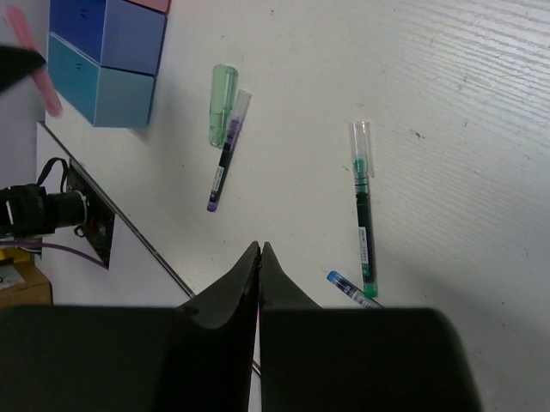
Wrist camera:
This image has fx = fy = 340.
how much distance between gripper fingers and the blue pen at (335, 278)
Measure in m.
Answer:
0.163 meters
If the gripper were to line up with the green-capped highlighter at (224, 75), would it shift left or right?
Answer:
left
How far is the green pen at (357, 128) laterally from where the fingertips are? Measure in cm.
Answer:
right: 7.0 centimeters
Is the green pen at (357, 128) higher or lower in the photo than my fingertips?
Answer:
higher
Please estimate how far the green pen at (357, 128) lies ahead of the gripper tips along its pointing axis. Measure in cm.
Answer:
13.7 centimeters
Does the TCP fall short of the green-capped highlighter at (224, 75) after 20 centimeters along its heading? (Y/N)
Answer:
Y
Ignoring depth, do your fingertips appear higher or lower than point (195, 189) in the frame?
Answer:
lower
